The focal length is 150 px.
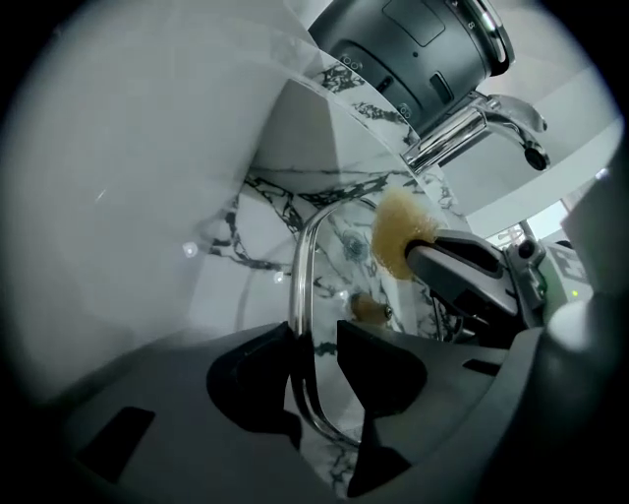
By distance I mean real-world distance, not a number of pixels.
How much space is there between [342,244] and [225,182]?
0.181 metres

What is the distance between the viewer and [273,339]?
0.070 m

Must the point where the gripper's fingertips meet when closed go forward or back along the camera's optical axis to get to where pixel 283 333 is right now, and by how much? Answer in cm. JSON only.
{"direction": "back", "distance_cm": 3.0}

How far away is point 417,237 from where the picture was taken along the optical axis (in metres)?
0.110

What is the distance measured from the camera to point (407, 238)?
0.117 meters

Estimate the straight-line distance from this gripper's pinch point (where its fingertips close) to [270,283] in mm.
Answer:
69

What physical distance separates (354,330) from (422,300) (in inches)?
12.09

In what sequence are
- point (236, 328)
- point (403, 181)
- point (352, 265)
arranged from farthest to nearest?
point (352, 265) > point (403, 181) > point (236, 328)

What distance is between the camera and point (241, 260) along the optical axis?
143mm

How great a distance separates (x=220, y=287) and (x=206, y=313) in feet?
0.086

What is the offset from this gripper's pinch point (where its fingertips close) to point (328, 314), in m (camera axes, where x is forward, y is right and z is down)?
(0.062, 0.011, 0.024)

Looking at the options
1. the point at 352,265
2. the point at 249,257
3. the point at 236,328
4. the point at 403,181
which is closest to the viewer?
the point at 236,328

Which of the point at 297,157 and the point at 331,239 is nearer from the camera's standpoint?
the point at 297,157

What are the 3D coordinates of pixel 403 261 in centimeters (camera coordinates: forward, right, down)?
(12.7, 8.5, 1.0)

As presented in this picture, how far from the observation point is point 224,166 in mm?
83

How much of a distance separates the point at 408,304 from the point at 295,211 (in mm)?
297

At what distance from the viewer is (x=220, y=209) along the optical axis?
12.2 cm

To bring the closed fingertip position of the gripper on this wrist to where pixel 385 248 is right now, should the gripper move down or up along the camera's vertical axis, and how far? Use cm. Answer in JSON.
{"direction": "up", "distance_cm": 5.6}

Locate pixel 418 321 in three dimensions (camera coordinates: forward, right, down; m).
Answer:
(0.272, 0.234, 0.156)

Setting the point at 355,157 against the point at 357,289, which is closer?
the point at 355,157

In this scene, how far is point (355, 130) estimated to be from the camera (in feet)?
0.423

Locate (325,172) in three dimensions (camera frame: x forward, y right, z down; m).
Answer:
(0.182, 0.017, -0.103)

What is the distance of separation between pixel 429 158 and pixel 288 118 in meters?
0.197

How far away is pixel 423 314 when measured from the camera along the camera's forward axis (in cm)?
26.9

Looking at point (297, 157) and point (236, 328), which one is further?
point (297, 157)

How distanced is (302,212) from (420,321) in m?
0.334

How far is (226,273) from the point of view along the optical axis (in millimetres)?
131
